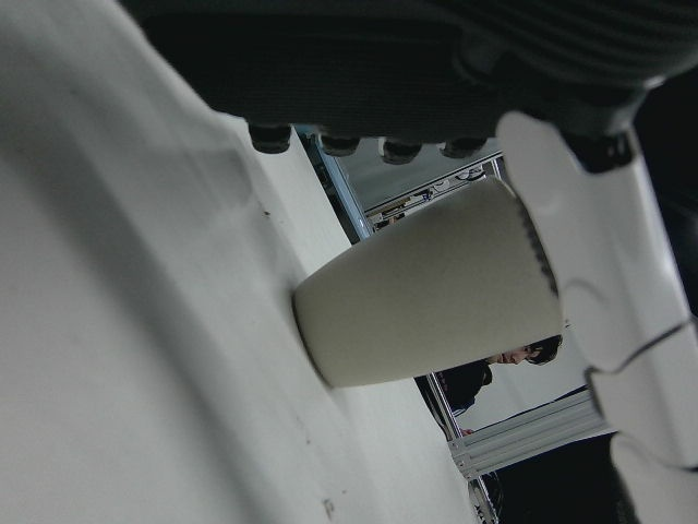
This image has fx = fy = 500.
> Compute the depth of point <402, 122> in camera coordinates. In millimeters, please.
94 mm
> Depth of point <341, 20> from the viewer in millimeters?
77 mm
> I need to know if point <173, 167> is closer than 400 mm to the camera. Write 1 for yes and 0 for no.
1
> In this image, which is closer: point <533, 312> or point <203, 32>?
point <203, 32>
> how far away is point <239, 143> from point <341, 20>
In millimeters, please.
197 mm
